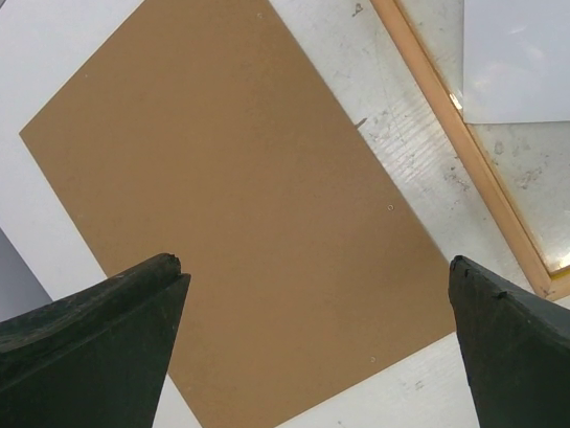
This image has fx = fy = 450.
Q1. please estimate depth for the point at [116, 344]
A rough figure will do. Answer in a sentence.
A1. The z-distance from the camera to the point at [116, 344] is 4 in.

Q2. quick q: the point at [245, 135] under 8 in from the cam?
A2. no

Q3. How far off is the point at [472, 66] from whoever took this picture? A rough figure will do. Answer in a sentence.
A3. The distance between the lens and the point at [472, 66] is 13 in.

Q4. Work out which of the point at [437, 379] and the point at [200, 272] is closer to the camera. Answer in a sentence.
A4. Between the point at [437, 379] and the point at [200, 272], the lens is nearest to the point at [437, 379].

